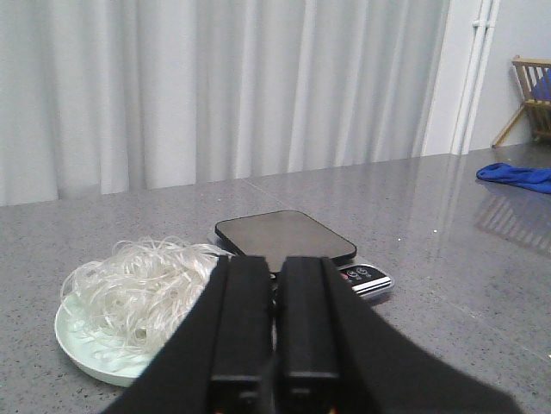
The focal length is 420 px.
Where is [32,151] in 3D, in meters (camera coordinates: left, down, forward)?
(0.370, -0.055, 0.645)

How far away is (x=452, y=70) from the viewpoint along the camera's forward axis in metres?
1.13

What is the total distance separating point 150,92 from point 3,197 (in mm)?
280

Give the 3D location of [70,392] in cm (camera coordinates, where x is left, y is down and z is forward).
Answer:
(15.3, 15.2, 31.6)

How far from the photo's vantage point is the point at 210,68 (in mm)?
785

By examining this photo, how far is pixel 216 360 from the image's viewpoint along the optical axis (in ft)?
0.25

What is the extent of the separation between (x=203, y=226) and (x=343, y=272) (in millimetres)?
239

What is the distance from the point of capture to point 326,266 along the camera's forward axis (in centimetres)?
10.9

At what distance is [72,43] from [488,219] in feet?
2.39

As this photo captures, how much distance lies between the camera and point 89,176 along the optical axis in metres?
0.72

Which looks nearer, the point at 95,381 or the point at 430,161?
the point at 95,381

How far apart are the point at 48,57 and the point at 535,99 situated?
1313 mm

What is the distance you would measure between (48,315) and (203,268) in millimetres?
165

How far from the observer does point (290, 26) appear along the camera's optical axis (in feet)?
2.74

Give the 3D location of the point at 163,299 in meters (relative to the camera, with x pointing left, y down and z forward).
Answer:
(0.094, 0.093, 0.353)

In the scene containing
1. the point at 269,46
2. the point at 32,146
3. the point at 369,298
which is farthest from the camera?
the point at 269,46

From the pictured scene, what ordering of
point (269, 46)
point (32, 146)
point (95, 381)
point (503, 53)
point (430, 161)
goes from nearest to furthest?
point (95, 381) → point (32, 146) → point (269, 46) → point (430, 161) → point (503, 53)

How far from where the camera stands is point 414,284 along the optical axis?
50.5 cm

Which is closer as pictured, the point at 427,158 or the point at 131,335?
the point at 131,335

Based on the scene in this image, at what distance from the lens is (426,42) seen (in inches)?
41.60

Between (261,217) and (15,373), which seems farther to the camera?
(261,217)

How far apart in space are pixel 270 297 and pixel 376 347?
3.1 centimetres

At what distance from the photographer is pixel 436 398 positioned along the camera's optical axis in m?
0.06
